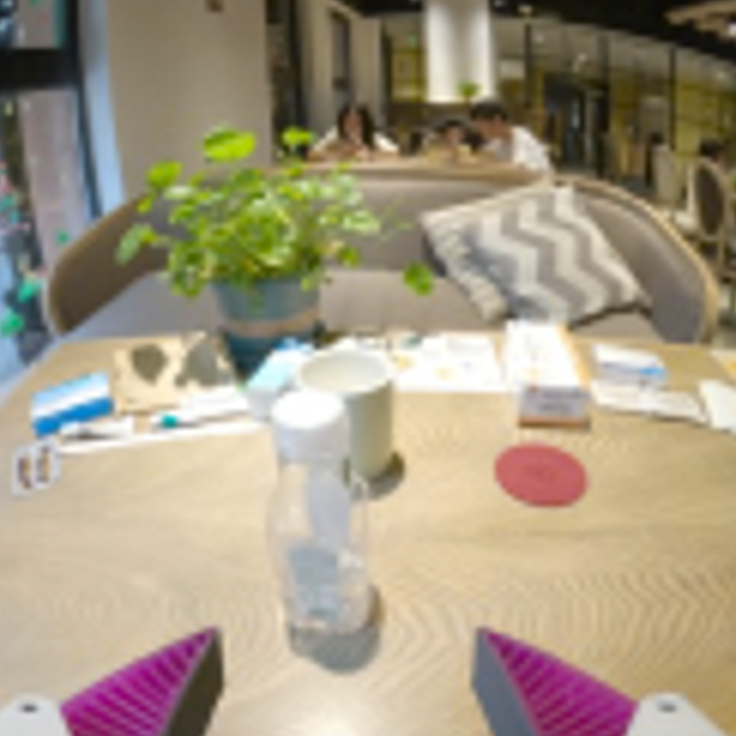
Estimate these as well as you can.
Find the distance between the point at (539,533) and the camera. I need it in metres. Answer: 0.396
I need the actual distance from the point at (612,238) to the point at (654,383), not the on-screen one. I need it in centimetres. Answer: 97.8
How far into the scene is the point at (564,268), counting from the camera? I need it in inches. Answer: 51.0
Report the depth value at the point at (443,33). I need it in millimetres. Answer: 4398
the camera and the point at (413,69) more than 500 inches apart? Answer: no
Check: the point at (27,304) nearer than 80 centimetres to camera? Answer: no
